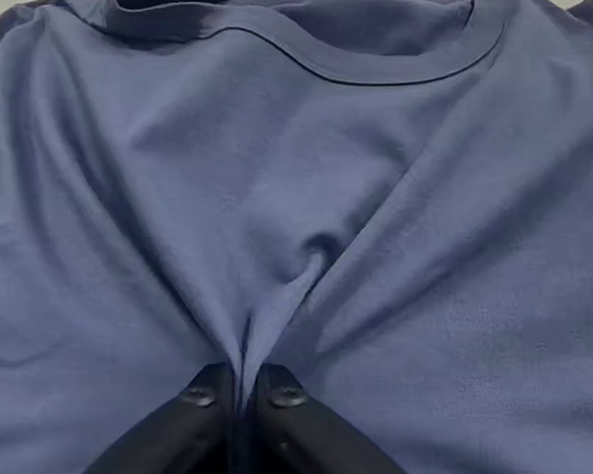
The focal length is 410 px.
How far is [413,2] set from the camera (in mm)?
211

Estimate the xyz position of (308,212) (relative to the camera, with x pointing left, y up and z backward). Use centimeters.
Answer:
(-0.5, 1.0, -17.0)

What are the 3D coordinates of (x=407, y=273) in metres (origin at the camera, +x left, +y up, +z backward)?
(-0.045, -0.015, -0.160)

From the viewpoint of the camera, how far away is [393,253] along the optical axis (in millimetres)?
162

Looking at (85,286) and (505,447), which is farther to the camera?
(85,286)

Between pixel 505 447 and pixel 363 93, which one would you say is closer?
pixel 505 447

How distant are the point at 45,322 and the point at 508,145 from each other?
0.759 feet

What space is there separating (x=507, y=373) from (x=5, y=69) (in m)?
0.317

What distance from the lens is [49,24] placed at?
0.708 feet

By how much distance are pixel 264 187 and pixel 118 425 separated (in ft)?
0.392

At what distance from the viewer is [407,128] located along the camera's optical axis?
0.602ft

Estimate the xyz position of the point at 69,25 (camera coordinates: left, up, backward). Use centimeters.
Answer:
(14.6, 13.6, -21.1)

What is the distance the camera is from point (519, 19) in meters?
0.210

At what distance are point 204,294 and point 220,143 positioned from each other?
0.232 feet

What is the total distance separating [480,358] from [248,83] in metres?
0.161

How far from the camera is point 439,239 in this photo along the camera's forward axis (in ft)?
0.538

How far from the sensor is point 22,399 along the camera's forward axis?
0.468 feet

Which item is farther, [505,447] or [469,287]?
[469,287]

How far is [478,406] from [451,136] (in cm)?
11.8

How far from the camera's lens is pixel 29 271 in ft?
0.535

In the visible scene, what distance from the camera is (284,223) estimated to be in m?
0.168
